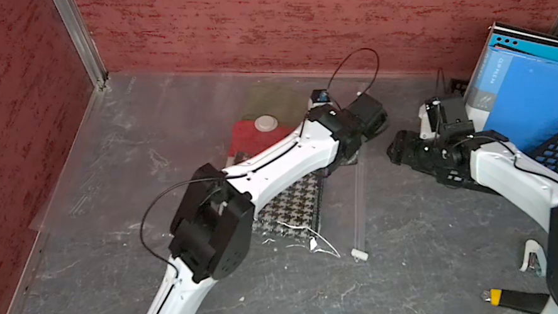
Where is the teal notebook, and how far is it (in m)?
(517, 40), 0.875 m
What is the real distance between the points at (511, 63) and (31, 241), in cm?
104.0
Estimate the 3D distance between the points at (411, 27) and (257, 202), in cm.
73.4
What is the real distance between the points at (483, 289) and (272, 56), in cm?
73.7
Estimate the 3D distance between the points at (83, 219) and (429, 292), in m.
0.728
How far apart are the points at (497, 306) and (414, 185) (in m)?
0.288
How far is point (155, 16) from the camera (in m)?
1.116
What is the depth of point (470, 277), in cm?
89.5
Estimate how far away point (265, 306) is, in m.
0.852
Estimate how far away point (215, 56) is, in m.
1.217
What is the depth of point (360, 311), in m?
0.851
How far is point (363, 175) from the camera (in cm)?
102.7
